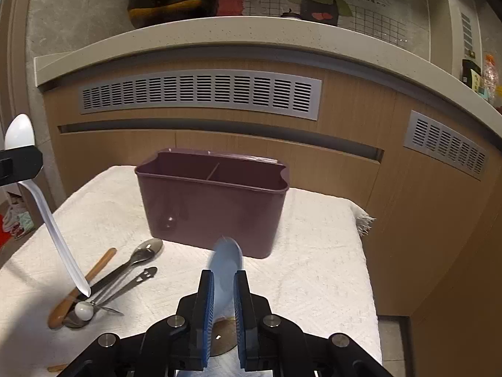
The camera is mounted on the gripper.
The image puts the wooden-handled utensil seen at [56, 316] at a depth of 18.9 centimetres.
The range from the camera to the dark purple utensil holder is 25.9 centimetres.
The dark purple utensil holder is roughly 17.5 centimetres across.
